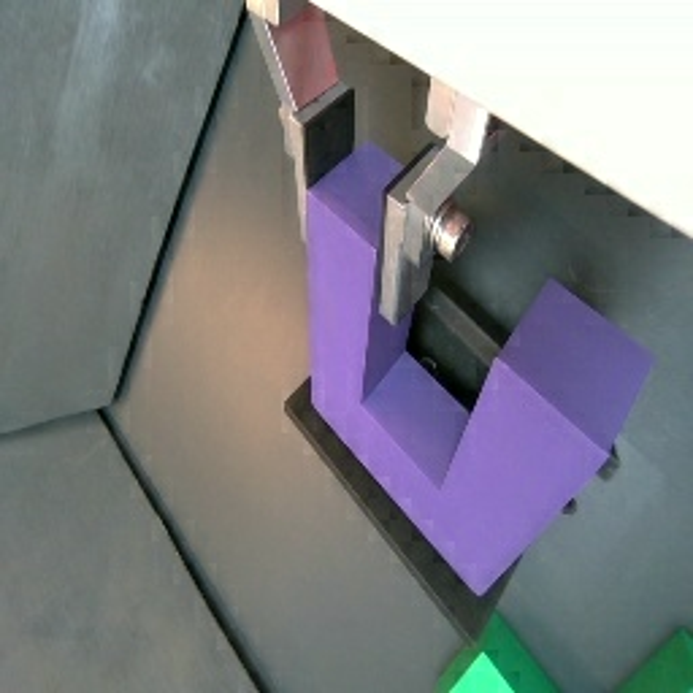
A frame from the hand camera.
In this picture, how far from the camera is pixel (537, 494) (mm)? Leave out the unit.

118

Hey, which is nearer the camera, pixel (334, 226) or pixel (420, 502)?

pixel (334, 226)

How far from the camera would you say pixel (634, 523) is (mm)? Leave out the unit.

178

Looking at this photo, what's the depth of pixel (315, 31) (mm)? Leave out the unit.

125

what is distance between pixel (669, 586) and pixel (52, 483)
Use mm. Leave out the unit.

392

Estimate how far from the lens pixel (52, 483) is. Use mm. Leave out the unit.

327

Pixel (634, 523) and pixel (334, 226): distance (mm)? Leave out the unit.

160

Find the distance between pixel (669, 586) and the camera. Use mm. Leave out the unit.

173

